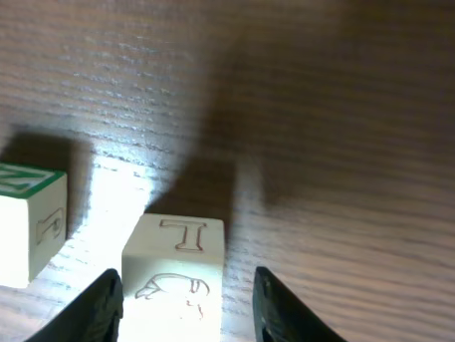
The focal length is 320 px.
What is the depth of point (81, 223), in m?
0.125
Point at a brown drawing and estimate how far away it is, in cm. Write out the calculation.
Location: (172, 284)
Endpoints: (148, 282), (202, 300)
Span in pixels = sqrt((202 - 148)**2 + (300 - 282)**2) = 57 px
Physical span ~ 1.7 cm
Distance from the camera = focal length * physical span / span in pixels = 320 * 1.7 / 57 = 9.5 cm
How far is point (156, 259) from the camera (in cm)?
9.1
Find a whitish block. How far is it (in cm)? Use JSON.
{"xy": [0, 202], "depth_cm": 9.3}
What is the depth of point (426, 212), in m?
0.111
